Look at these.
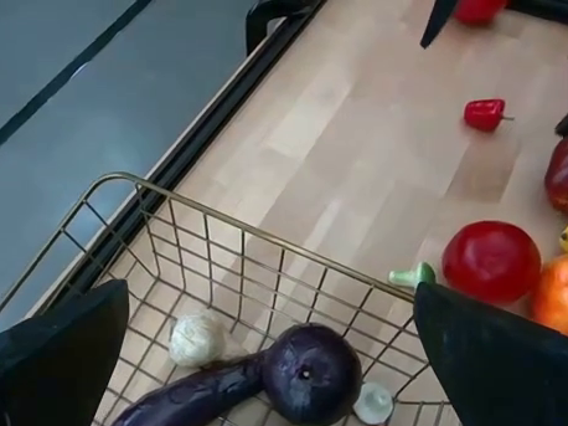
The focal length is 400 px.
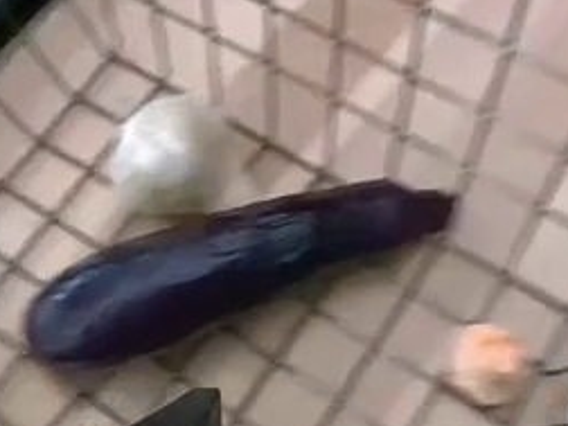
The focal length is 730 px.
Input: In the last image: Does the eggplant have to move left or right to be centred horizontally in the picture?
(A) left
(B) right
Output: B
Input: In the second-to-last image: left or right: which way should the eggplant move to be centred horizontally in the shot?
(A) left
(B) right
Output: B
